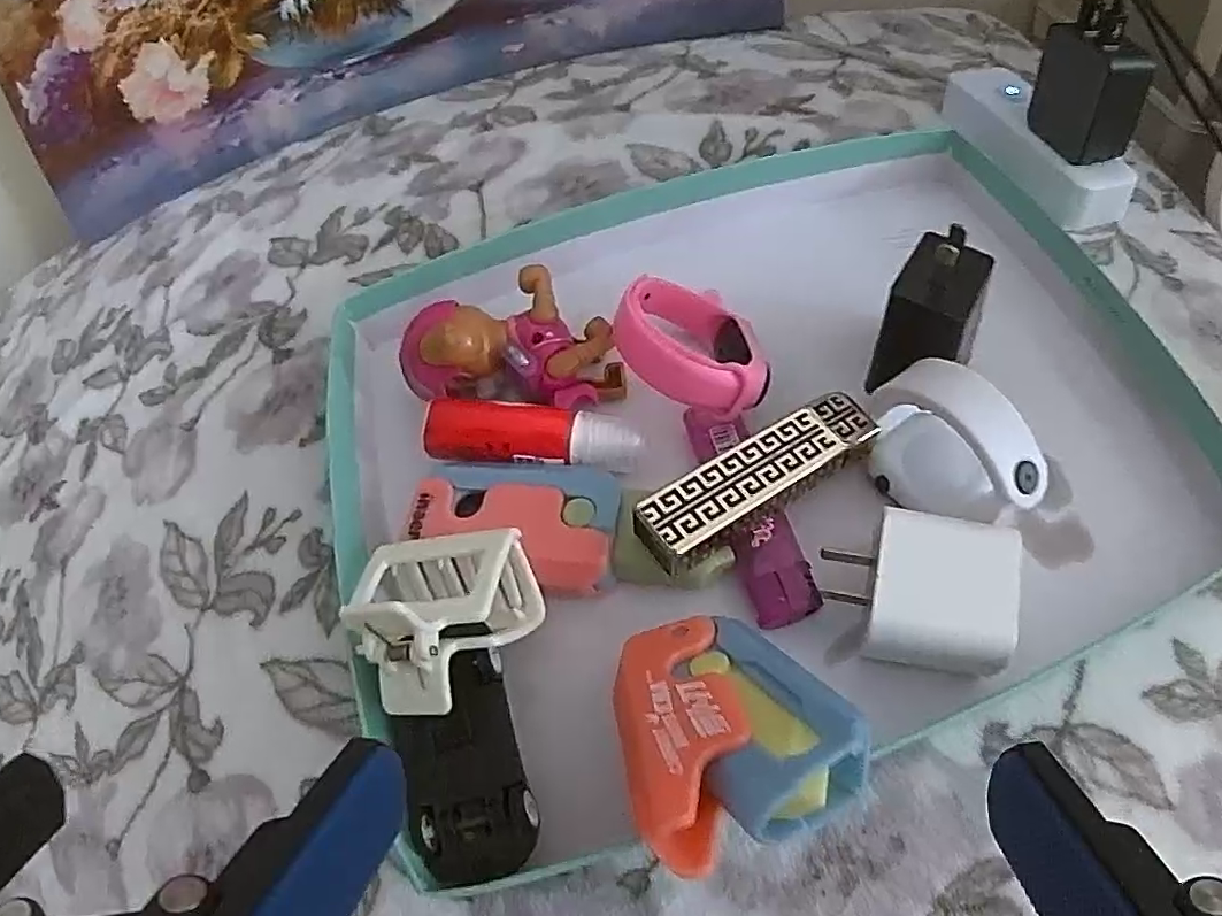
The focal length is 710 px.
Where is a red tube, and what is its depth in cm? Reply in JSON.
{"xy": [517, 432], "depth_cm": 22.2}
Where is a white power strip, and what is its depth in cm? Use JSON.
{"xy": [1035, 154], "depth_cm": 28.3}
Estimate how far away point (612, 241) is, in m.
0.282
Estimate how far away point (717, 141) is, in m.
0.328
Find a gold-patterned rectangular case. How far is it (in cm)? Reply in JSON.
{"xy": [759, 476], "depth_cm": 20.3}
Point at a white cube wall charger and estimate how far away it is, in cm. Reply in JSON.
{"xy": [943, 602], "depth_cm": 18.2}
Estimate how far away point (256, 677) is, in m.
0.219
